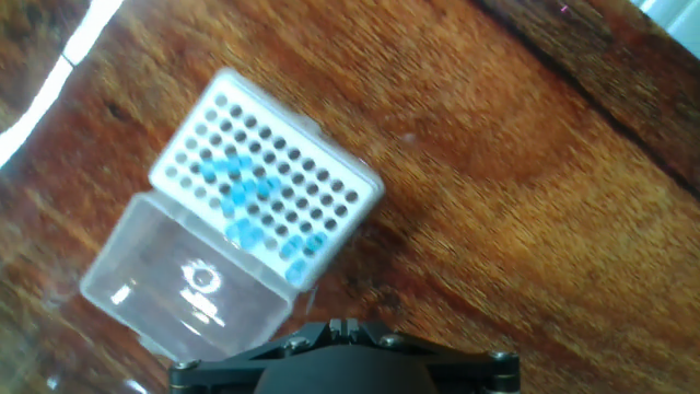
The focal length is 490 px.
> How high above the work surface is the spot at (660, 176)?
0.0 centimetres
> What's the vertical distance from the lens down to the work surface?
34.2 centimetres
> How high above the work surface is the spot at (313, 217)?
5.5 centimetres
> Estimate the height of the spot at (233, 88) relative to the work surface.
5.5 centimetres
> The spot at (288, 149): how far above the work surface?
5.6 centimetres
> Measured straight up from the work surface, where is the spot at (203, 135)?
5.7 centimetres
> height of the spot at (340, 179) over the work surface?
5.6 centimetres
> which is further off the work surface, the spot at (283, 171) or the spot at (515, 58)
the spot at (283, 171)
